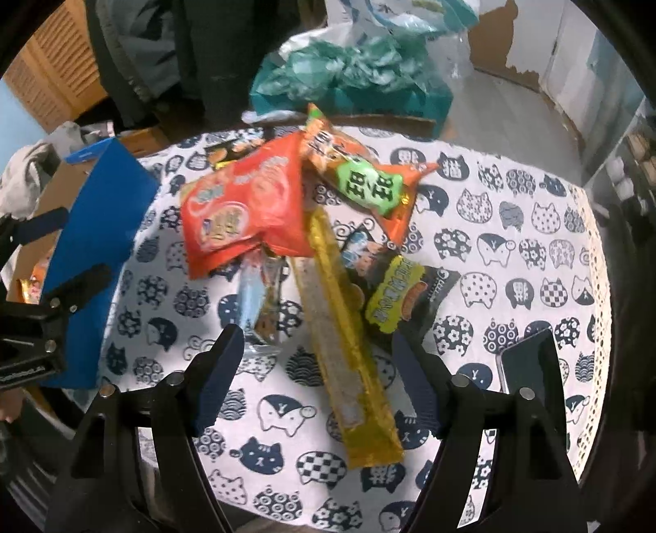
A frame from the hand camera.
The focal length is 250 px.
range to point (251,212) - 17.9 centimeters
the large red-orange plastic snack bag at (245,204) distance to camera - 18.1 centimeters
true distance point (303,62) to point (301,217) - 28.1 centimeters
